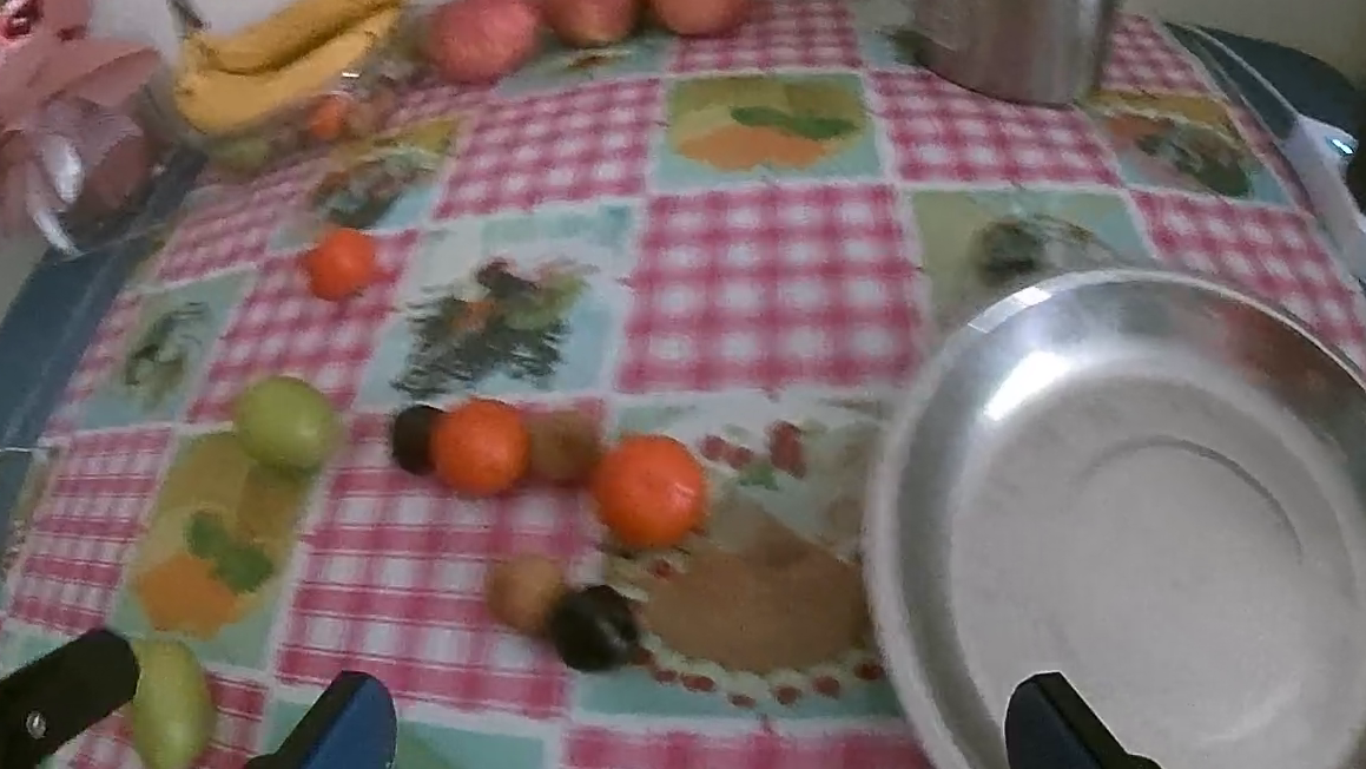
(1) Teleop here, how wide is the dark fruit at [591, 626] so I can set the jaws in cm?
Solution: around 2.5 centimetres
(2) The dark fruit at [591, 626] from the metal plate at [1134, 487], distance in cm?
Solution: around 18.6 centimetres
